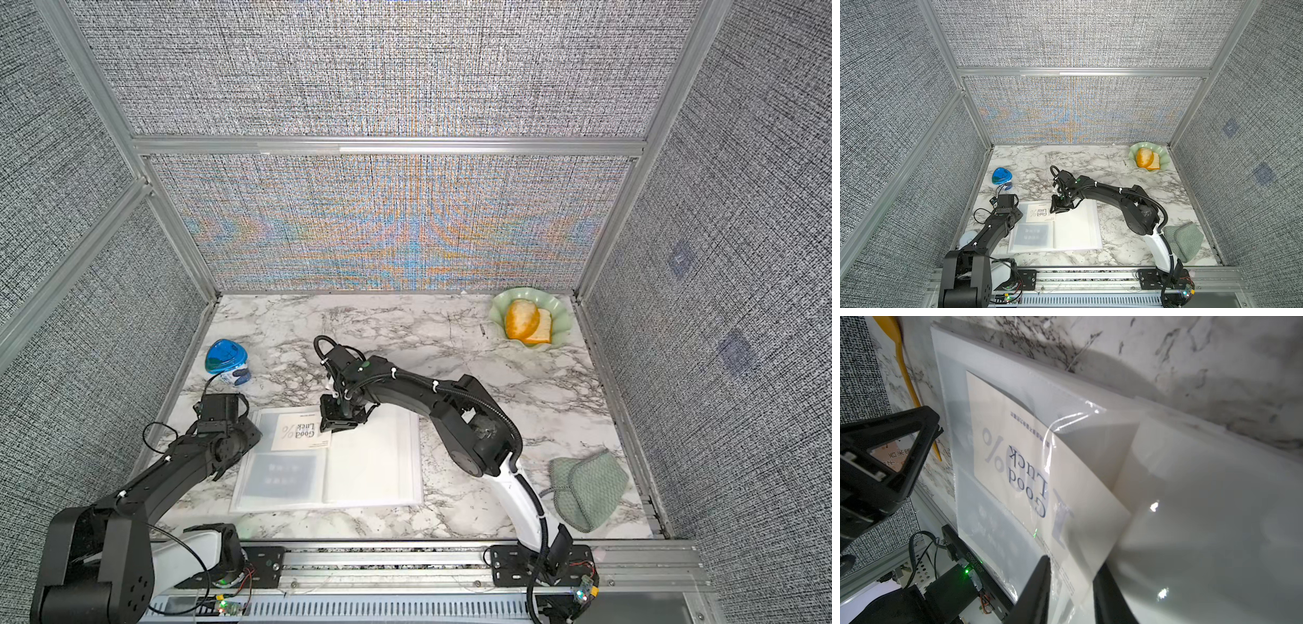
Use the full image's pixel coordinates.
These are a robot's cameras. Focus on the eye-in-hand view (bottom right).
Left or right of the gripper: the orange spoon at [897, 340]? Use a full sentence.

From the hand's current position, the orange spoon at [897, 340] is to the left.

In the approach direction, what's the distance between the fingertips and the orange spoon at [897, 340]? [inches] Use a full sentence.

In the pointing direction, the distance still to close between the jaws and the orange spoon at [897, 340] is 6.9 in.

